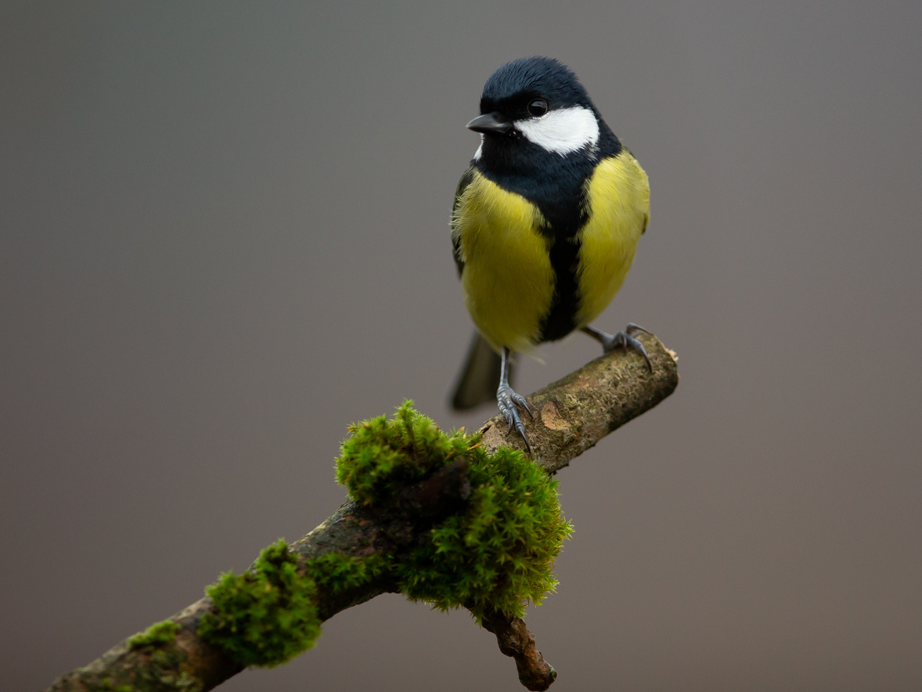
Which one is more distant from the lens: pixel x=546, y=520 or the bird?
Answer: the bird
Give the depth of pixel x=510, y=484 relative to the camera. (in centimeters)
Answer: 24.0cm
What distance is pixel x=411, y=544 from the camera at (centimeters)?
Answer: 23.2cm
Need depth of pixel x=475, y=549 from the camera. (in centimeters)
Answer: 22.9cm
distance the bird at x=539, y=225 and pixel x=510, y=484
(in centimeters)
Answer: 7.9cm
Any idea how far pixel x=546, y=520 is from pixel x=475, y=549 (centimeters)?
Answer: 1.9cm
